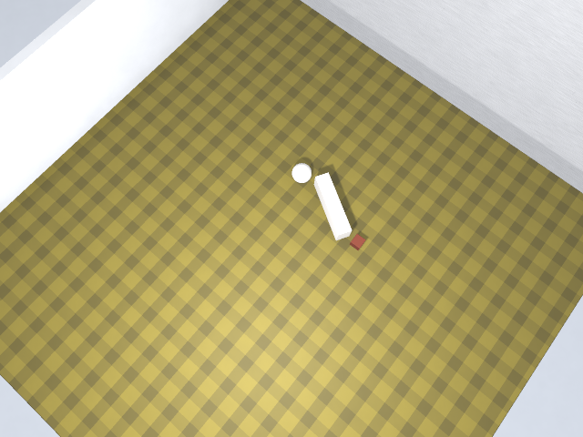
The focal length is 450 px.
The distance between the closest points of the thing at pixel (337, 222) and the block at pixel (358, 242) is 11 millimeters.
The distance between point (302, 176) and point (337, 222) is 126 millimeters.
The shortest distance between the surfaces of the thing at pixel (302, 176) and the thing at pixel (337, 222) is 12 millimeters.
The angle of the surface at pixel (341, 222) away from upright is 90 deg.
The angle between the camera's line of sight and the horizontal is 73 deg.
